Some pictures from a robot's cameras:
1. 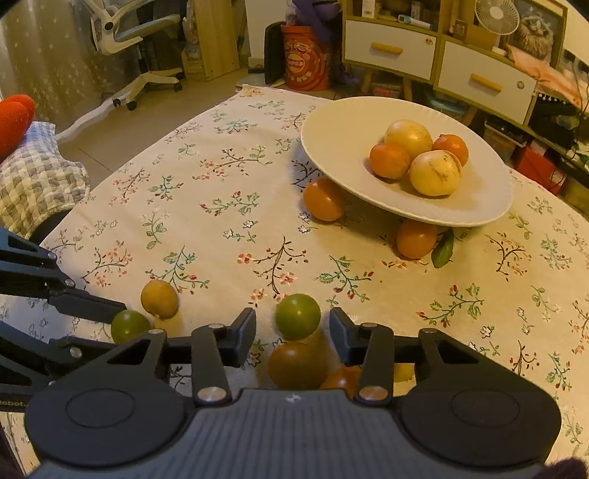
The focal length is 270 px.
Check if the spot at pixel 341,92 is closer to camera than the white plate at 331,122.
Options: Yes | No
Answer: No
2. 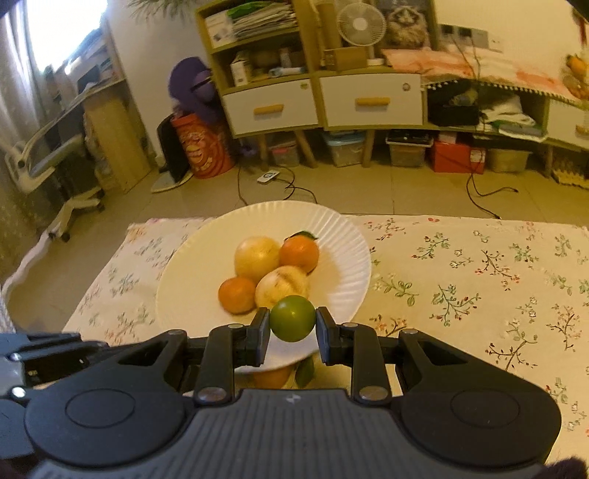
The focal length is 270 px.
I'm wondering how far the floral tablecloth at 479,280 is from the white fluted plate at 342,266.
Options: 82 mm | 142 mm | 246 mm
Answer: 142 mm
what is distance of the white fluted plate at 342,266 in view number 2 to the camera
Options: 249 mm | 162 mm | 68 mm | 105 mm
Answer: 249 mm
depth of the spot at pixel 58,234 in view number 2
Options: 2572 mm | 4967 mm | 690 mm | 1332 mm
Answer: 1332 mm
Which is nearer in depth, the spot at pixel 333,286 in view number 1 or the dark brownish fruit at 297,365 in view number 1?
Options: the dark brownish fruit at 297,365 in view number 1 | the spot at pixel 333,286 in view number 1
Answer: the dark brownish fruit at 297,365 in view number 1
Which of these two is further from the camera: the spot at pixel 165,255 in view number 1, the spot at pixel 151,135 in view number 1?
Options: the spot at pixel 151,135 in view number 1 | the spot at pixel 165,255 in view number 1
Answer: the spot at pixel 151,135 in view number 1
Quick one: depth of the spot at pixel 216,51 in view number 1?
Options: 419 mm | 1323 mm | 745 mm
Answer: 1323 mm
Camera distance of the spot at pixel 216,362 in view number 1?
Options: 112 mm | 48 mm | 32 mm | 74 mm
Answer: 74 mm
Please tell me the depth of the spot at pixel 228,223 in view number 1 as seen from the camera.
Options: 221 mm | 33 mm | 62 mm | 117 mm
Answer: 221 mm
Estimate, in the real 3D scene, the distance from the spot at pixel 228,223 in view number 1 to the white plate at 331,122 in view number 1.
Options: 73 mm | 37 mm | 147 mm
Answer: 147 mm
